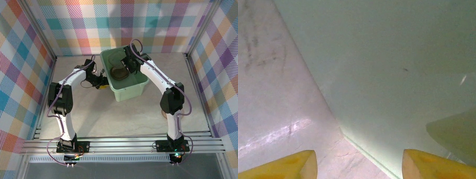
**Question:** Looking at this photo, what's the depth of the spot at pixel (315, 165), in inches?
**Answer:** roughly 3.6 inches

**Question:** In this picture, how far from the camera is the bench located at (239, 60), in inches?
**Answer:** roughly 5.1 inches

**Question:** Tell me which of the spot at pixel (245, 166) and the spot at pixel (308, 165) sits nearer to the lens.
**Answer:** the spot at pixel (308, 165)

**Question:** What is the distance between the camera and the spot at pixel (361, 168), in inches?
**Answer:** roughly 10.0 inches

